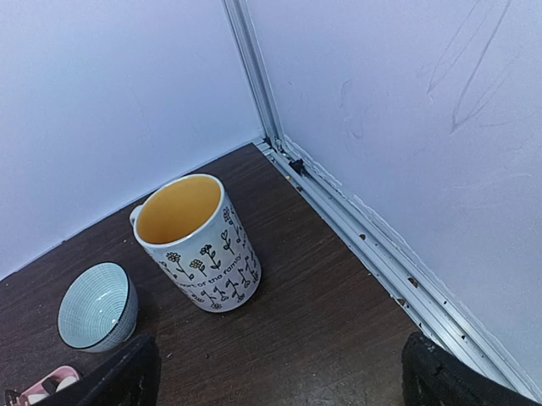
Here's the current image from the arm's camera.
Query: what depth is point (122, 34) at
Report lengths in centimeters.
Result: 36.0 cm or so.
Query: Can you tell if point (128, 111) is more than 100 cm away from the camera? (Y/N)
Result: N
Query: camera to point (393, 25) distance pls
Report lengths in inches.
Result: I'd estimate 7.1 in.
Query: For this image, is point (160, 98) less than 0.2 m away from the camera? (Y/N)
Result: N
